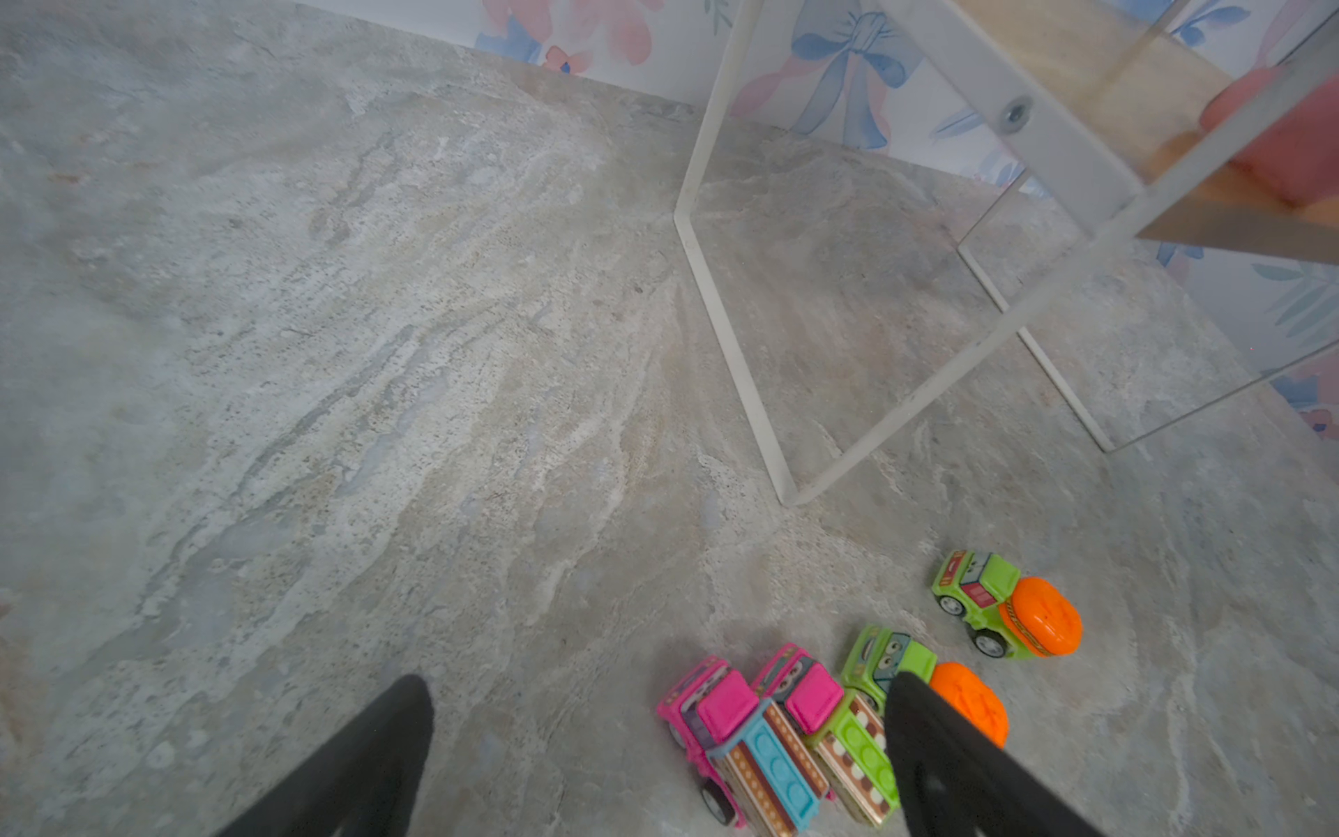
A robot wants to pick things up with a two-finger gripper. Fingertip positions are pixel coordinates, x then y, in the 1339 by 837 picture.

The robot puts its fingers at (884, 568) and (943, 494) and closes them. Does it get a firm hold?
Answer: No

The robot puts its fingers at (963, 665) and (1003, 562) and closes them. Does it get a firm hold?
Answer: Yes

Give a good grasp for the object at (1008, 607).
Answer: [[948, 513], [1045, 711]]

